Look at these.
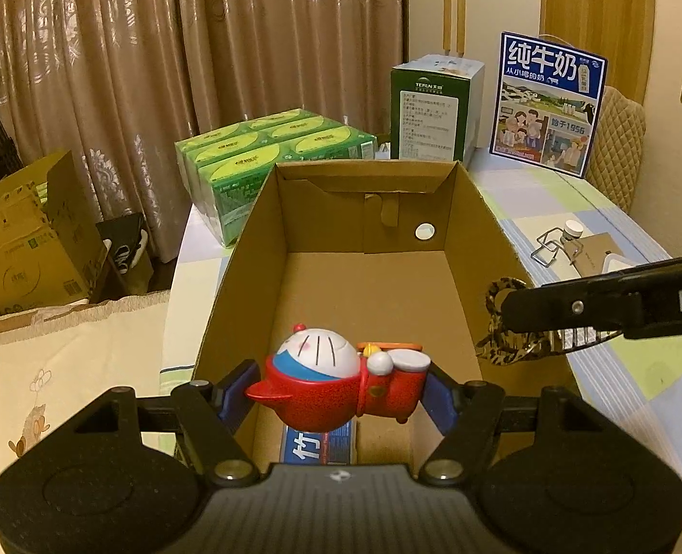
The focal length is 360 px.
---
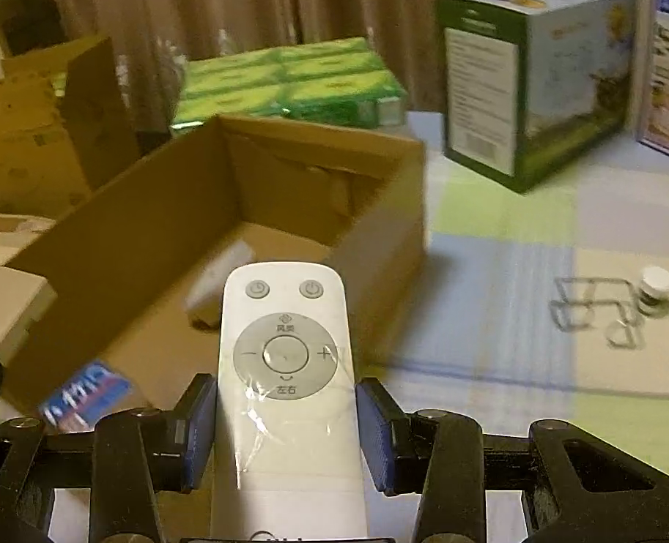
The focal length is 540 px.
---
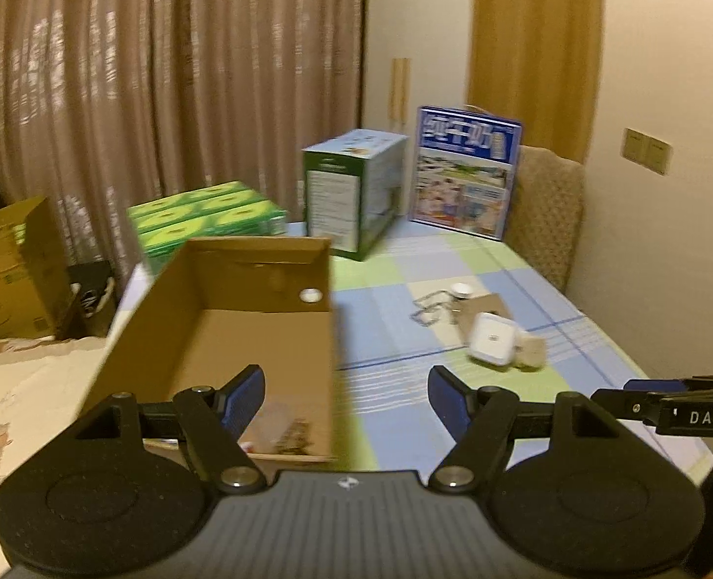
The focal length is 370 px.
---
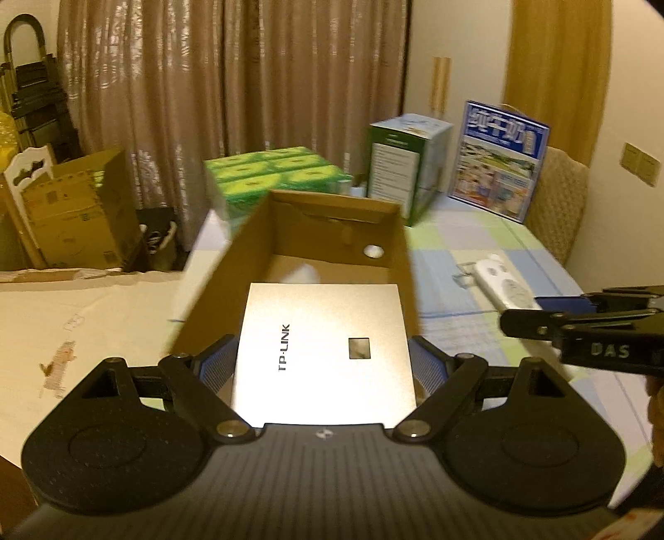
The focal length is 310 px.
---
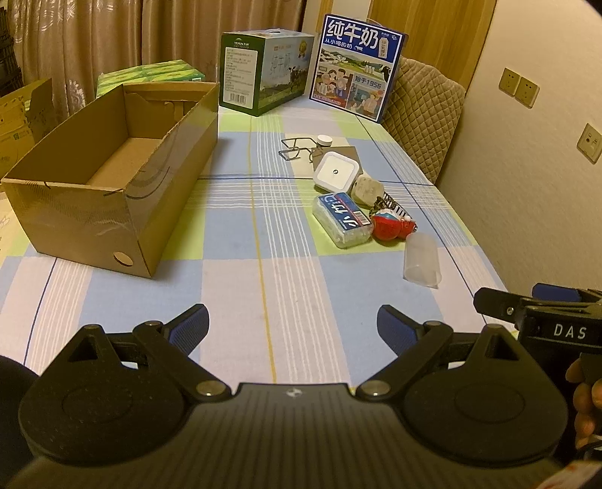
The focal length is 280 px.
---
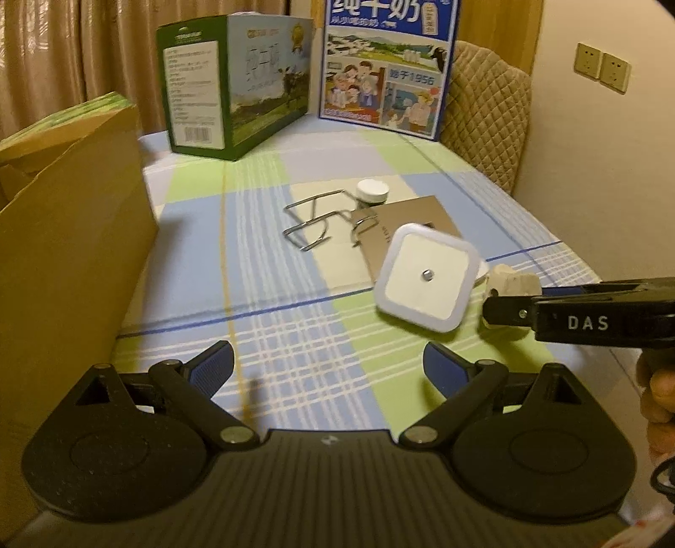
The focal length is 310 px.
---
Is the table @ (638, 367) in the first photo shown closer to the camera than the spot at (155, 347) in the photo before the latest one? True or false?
False

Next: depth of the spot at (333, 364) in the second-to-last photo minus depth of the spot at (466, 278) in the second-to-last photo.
Approximately -109 mm

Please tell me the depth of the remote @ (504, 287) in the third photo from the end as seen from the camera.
Approximately 197 mm

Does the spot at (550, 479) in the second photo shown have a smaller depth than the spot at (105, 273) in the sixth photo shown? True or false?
True

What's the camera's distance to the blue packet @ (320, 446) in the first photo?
Approximately 241 mm

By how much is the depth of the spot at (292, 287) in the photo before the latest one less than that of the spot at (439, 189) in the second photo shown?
277 mm

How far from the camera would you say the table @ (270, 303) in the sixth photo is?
Approximately 227 mm

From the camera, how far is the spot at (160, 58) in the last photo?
Approximately 311 mm

